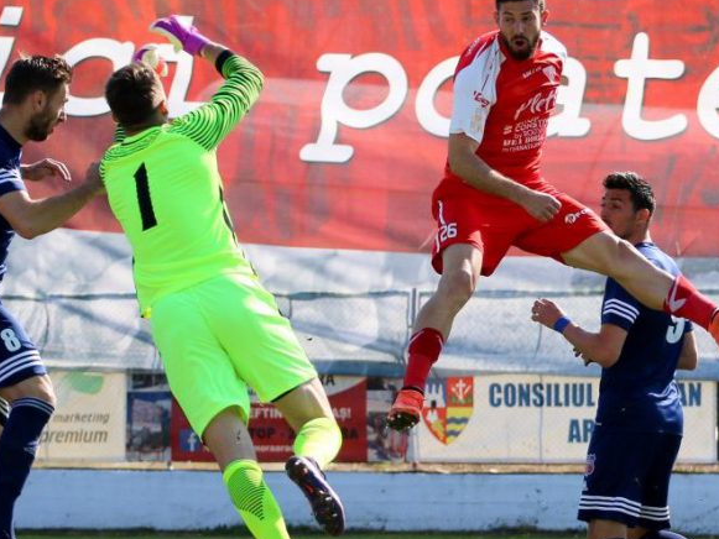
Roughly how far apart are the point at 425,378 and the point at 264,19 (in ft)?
39.2

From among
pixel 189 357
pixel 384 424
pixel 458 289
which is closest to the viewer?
pixel 189 357

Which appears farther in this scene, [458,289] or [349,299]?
[349,299]

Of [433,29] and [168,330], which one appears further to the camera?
[433,29]

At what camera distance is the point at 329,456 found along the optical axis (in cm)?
1191

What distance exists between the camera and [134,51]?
25.5m

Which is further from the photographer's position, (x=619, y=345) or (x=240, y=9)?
(x=240, y=9)

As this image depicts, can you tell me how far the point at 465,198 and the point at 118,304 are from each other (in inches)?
427

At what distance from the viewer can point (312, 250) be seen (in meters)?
25.3

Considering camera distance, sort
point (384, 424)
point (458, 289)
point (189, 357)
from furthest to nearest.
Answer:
1. point (384, 424)
2. point (458, 289)
3. point (189, 357)

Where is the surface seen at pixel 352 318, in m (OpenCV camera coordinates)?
(-0.06, 0.39, 25.05)

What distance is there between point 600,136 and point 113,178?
44.1 feet

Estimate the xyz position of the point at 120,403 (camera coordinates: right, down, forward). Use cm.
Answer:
(-191, 108, 2505)

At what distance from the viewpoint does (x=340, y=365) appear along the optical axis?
24.9 metres

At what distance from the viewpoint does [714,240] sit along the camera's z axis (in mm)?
24942

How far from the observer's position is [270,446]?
83.1 feet

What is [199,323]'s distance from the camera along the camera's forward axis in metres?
11.9

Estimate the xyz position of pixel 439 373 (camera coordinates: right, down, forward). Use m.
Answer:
(0.65, 0.84, 25.07)

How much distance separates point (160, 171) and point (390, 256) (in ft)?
43.0

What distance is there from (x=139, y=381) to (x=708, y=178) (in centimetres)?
486

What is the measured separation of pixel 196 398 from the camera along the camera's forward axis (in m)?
11.8

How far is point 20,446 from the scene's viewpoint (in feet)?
47.6

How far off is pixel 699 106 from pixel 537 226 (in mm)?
11150
